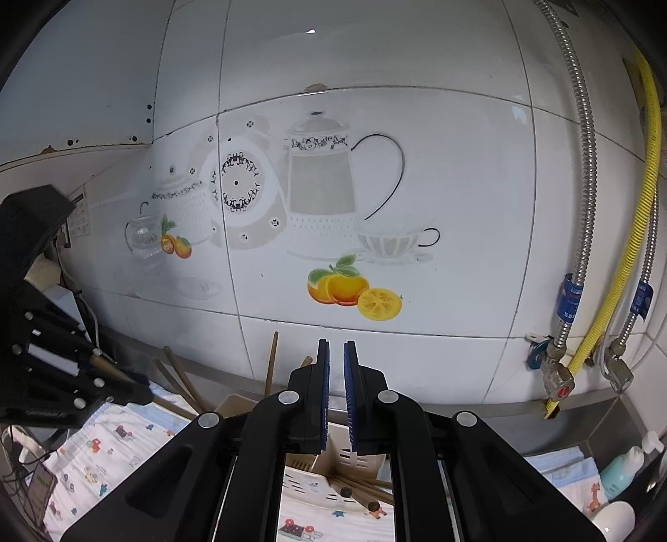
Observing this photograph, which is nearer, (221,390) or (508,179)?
(508,179)

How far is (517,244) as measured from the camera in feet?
0.663

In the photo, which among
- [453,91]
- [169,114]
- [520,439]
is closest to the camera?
[453,91]

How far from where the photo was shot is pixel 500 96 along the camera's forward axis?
0.152 m

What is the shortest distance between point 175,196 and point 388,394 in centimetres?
33.0

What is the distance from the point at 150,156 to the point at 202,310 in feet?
0.781

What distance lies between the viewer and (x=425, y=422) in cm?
6.5

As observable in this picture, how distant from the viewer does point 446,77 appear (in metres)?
0.161

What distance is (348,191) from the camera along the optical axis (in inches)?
8.93

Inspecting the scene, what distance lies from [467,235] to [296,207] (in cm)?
16.7

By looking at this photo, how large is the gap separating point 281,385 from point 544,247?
37.5 centimetres

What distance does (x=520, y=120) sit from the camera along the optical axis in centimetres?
15.5

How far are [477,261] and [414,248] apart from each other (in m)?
0.065

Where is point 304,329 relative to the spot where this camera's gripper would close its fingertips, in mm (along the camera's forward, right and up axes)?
(168, -33, -17)

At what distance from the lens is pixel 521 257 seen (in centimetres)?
20.5

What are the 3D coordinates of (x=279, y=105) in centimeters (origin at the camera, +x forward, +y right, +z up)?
(20.7, -5.2, 17.7)

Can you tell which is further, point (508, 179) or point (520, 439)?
point (520, 439)

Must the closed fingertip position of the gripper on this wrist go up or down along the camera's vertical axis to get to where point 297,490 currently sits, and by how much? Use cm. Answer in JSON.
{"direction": "down", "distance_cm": 21.3}

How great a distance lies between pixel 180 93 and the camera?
0.217m

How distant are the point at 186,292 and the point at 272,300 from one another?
0.143 metres

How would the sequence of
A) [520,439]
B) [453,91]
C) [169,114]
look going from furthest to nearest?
[520,439] > [169,114] > [453,91]

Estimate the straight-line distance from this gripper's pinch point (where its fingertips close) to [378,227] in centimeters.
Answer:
14.3

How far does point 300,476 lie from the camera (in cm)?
19.9

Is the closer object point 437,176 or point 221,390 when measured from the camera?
point 437,176

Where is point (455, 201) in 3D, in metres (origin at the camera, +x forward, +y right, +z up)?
(0.206, 0.111, 0.074)

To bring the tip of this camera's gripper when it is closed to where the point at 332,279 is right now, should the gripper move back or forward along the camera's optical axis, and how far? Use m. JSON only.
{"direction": "forward", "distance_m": 0.135}

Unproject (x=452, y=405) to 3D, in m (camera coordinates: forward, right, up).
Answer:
(0.289, 0.160, -0.162)
